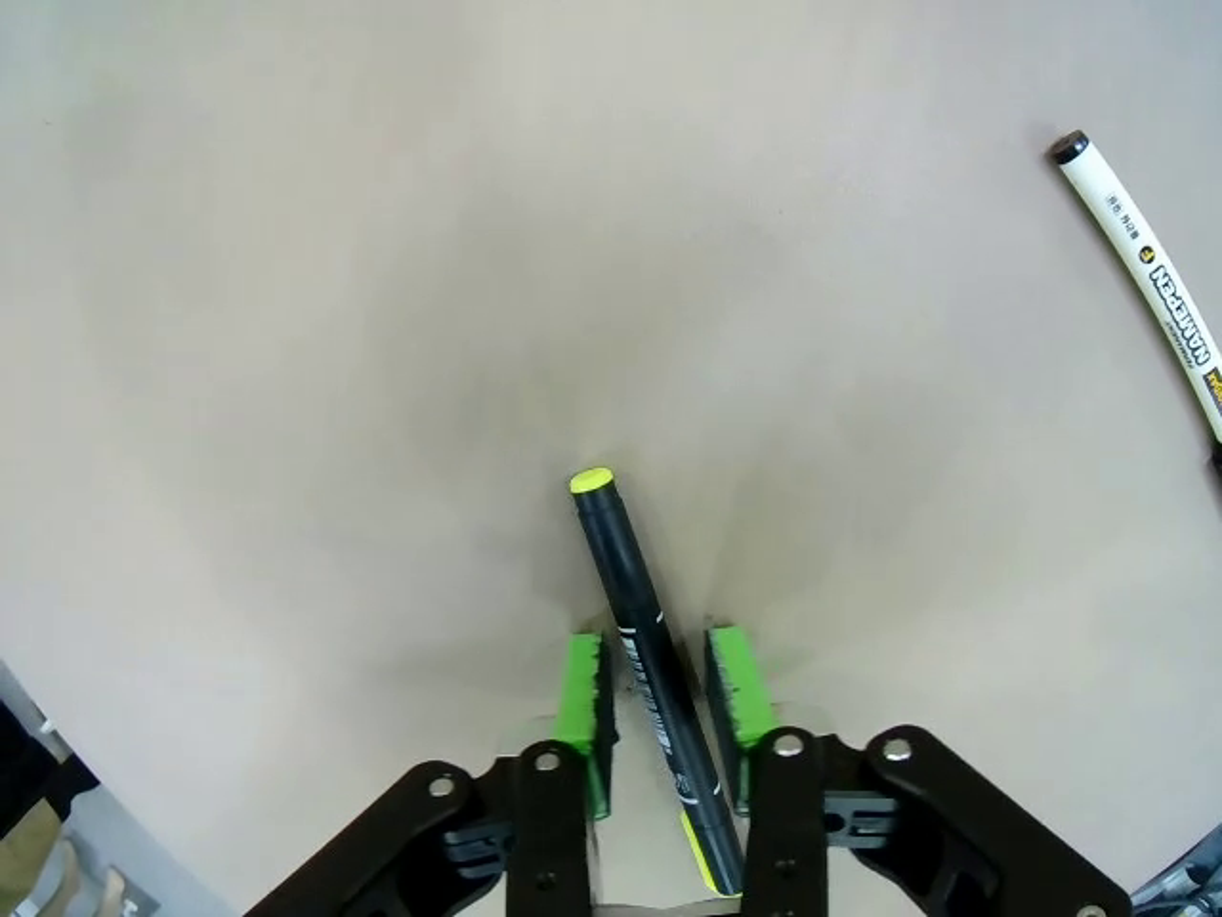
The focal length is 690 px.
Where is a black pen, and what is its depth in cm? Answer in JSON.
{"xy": [636, 612], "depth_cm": 14.5}
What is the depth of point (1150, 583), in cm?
14.4
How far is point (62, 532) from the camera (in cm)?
16.8
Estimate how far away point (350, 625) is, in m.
0.164
